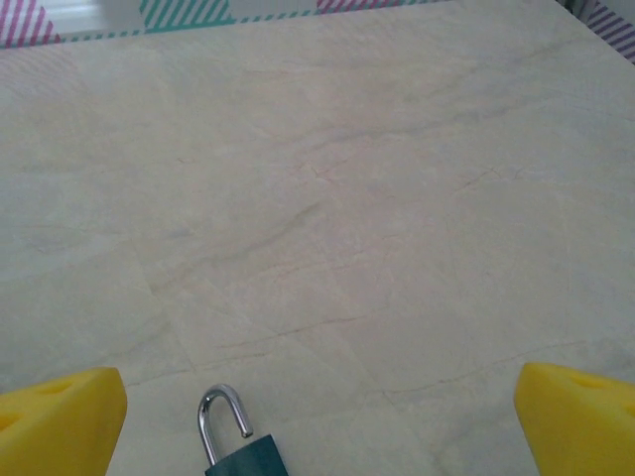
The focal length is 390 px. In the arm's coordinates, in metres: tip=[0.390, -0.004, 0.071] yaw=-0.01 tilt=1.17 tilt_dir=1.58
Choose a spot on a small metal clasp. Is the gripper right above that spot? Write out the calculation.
Small metal clasp: at (223, 391)
Spot straight below the gripper: (327, 446)
Offset right in the picture ≈ -0.037 m
Offset up in the picture ≈ 0.017 m
Picture right, in the arm's axes = (cos(yaw), sin(yaw)) = (cos(-0.01), sin(-0.01)) = (1.000, -0.010)
Picture up, in the arm's axes = (-sin(yaw), cos(yaw)) = (0.010, 1.000)
Move = offset right × picture right + offset up × picture up = -0.037 × (1.000, -0.010) + 0.017 × (0.010, 1.000) = (-0.037, 0.017) m
Target = tip + move = (0.390, -0.004) + (-0.037, 0.017) = (0.353, 0.013) m
Length of the move = √((-0.037)² + 0.017²) = 0.041 m
Lined up (within 0.02 m)? 0.041 ≥ 0.02, so no
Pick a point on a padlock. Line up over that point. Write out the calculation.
Padlock: at (259, 458)
Spot straight below the gripper: (327, 446)
Offset right in the picture ≈ -0.022 m
Offset up in the picture ≈ -0.005 m
Picture right, in the arm's axes = (cos(yaw), sin(yaw)) = (cos(-0.01), sin(-0.01)) = (1.000, -0.010)
Picture up, in the arm's axes = (-sin(yaw), cos(yaw)) = (0.010, 1.000)
Move = offset right × picture right + offset up × picture up = -0.022 × (1.000, -0.010) + (-0.005) × (0.010, 1.000) = (-0.022, -0.005) m
Target = tip + move = (0.390, -0.004) + (-0.022, -0.005) = (0.368, -0.009) m
Length of the move = √((-0.022)² + (-0.005)²) = 0.023 m
Already lined up (within 0.02 m)? 0.023 ≥ 0.02, so no
